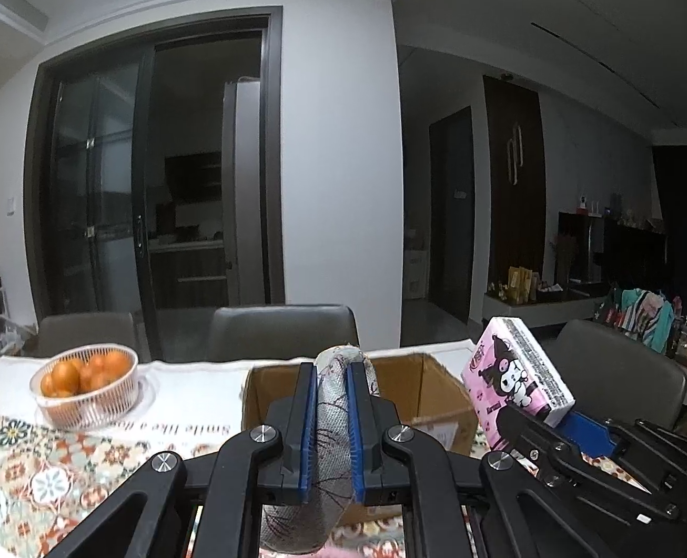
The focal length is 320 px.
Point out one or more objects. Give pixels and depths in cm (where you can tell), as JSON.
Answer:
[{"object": "grey patterned sock", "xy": [306, 506]}, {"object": "open cardboard box", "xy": [440, 401], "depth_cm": 36.6}]

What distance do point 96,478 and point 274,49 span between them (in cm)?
172.6

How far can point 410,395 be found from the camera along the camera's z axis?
1.381ft

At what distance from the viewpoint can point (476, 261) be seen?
2.749 metres

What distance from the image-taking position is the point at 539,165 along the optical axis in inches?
95.73

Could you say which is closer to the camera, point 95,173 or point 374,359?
point 374,359

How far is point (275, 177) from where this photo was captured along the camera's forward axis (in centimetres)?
141.5

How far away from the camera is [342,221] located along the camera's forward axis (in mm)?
1499

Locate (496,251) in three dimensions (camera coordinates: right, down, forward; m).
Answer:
(1.290, -0.237, 2.514)

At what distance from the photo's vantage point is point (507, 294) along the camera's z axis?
2364 millimetres

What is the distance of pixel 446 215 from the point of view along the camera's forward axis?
333.0 cm

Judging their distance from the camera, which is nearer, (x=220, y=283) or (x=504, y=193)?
(x=504, y=193)

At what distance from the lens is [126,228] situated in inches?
55.61

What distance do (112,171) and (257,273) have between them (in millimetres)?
994

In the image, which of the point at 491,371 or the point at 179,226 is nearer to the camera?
the point at 491,371

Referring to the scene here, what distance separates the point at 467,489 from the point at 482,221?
2855mm

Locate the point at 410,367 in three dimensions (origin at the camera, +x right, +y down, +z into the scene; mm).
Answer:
(89, 117, 412)

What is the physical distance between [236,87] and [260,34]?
0.337 m
